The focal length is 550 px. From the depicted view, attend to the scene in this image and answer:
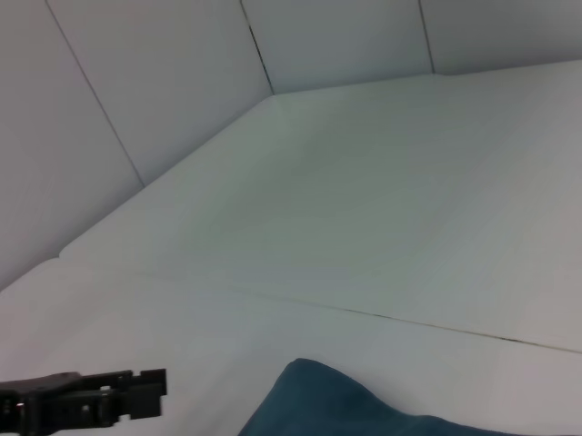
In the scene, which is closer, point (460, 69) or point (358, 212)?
point (358, 212)

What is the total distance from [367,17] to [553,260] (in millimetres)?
646

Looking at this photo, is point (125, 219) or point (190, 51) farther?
point (190, 51)

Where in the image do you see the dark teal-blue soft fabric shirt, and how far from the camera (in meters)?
[364, 403], 0.402 meters

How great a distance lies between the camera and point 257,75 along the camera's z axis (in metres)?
1.197

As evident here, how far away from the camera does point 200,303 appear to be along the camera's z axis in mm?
598

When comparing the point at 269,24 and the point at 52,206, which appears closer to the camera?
the point at 52,206

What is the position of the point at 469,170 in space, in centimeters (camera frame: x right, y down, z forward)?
(20.2, -5.8, 64.4)

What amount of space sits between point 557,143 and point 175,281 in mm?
471

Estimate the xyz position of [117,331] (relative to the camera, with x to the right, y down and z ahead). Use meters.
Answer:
(-0.196, 0.123, 0.611)

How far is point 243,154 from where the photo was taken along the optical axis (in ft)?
3.159

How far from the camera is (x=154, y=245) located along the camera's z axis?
77.3 cm

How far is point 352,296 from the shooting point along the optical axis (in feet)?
1.697

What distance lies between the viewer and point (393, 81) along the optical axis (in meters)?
1.015

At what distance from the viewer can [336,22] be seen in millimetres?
1021

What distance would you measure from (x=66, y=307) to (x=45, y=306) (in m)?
0.045

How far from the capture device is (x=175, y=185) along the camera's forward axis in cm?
95.1

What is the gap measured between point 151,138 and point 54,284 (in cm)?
34.6

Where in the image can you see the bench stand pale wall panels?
(137, 82)

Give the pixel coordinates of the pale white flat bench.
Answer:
(382,219)
